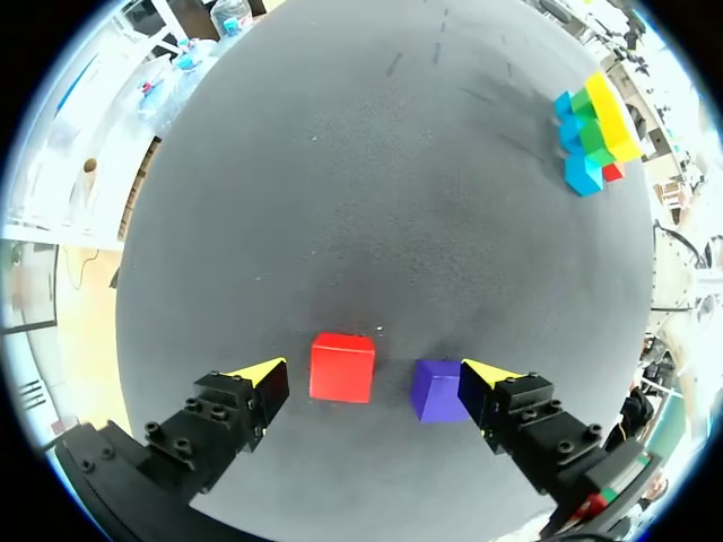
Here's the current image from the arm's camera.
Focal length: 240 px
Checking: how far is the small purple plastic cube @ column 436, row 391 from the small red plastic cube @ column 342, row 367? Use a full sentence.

A straight line from the small purple plastic cube @ column 436, row 391 to the small red plastic cube @ column 342, row 367 would be 52 mm long.

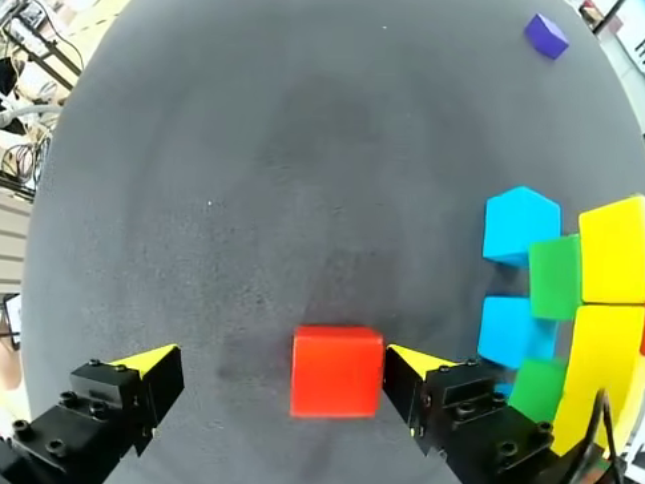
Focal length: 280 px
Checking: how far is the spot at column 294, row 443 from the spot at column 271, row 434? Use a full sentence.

A straight line from the spot at column 294, row 443 to the spot at column 271, row 434 would be 12 mm long.

